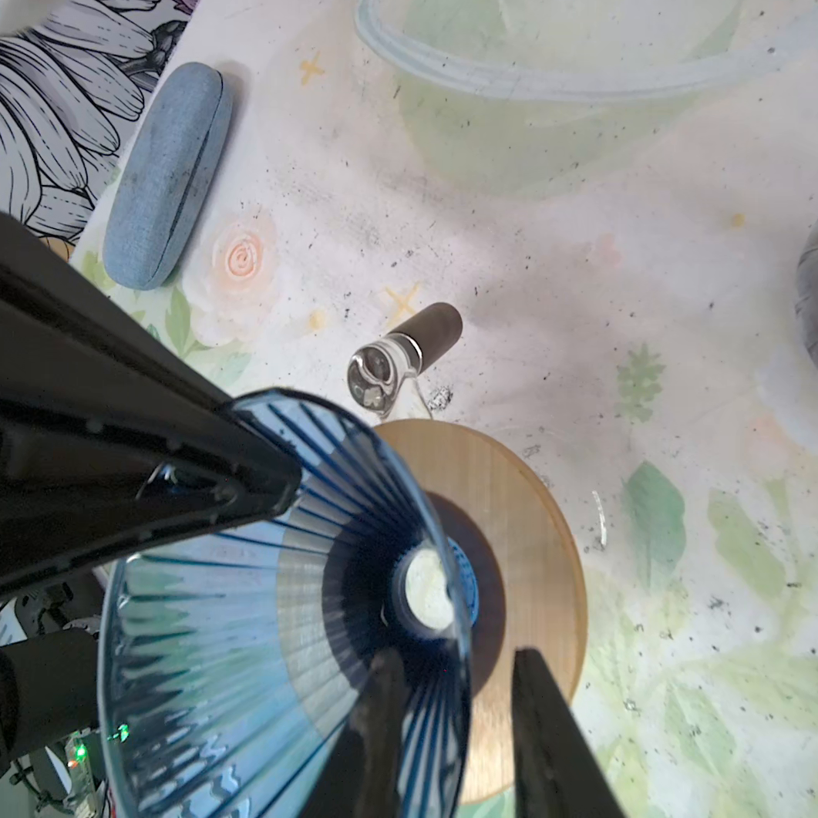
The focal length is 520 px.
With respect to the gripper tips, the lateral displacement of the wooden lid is 1.2 centimeters right.
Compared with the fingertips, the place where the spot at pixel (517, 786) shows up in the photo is lower.
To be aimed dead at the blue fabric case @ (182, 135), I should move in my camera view up.
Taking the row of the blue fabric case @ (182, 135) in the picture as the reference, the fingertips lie below it.
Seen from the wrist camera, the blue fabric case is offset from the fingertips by 18.7 centimeters left.
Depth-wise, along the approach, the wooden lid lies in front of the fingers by 5.1 centimeters.
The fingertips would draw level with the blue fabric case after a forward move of 33.4 centimeters.
